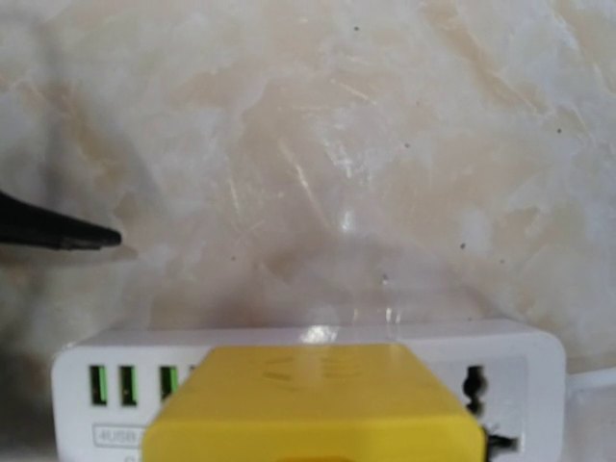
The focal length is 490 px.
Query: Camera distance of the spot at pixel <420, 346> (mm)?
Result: 142 mm
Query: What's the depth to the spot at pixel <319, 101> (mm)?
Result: 174 mm
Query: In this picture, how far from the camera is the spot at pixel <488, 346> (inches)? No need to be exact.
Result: 6 in
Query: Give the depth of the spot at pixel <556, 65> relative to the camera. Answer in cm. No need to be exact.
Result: 18 cm
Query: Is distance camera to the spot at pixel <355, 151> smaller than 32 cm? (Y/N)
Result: Y
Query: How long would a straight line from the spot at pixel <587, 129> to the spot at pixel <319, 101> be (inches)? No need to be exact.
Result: 4 in
